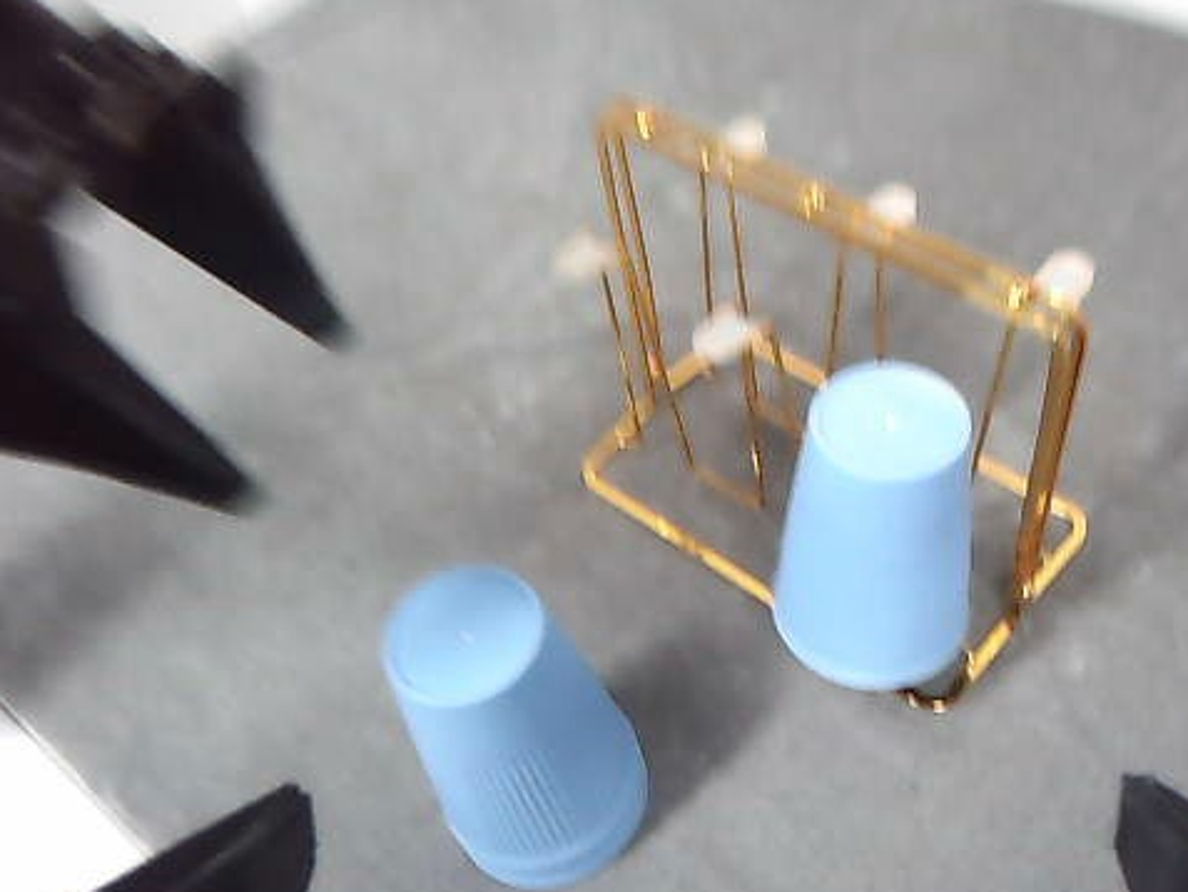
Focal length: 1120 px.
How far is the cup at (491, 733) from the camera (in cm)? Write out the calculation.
Physical span ≈ 6.8 cm
Opposite edges: (424, 762), (601, 688)
Apparent span = √((601 - 424)² + (762 - 688)²) = 192 px
Distance = focal length · physical span / apparent span = 1120 · 6.8 / 192 = 39.7 cm
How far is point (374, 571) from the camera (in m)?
0.565
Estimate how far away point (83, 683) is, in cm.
54.5
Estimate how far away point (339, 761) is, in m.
0.503
